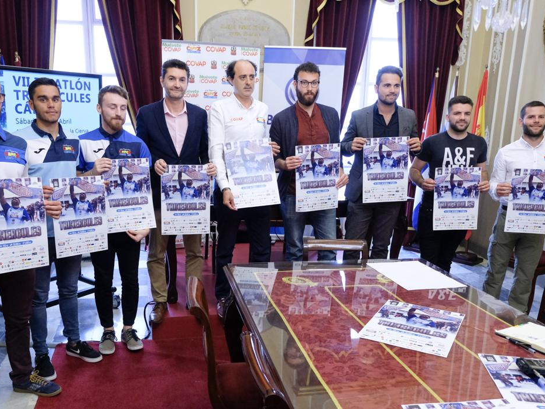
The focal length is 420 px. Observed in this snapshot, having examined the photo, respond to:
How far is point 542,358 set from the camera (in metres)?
1.33

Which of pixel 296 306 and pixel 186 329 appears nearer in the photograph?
pixel 296 306

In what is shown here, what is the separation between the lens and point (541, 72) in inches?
171

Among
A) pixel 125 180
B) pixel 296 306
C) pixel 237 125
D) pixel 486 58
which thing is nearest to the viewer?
pixel 296 306

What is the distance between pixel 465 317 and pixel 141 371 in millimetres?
1806

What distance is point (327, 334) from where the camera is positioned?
4.66 ft

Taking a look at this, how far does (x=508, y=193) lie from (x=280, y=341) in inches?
90.0

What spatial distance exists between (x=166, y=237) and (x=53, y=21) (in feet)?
10.5

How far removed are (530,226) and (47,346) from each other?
3.18 metres

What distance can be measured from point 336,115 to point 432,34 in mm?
3042

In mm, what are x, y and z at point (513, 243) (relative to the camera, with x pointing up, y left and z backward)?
(-283, -1748, -3186)

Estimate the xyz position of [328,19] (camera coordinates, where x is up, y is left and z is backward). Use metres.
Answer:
(2.17, -0.64, -4.99)

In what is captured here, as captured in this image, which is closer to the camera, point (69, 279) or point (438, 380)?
point (438, 380)

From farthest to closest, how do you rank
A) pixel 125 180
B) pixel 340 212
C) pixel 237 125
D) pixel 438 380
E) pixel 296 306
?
pixel 340 212
pixel 237 125
pixel 125 180
pixel 296 306
pixel 438 380

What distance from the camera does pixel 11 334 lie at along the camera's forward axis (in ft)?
6.69

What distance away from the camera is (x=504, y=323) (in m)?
1.56

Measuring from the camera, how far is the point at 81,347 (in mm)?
2504

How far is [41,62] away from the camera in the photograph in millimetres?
4406

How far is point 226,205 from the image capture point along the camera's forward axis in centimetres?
271

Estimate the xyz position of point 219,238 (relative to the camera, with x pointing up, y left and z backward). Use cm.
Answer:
(-23, 36, -282)

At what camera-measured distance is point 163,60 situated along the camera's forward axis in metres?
4.47

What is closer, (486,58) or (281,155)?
(281,155)

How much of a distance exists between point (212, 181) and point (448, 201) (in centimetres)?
156
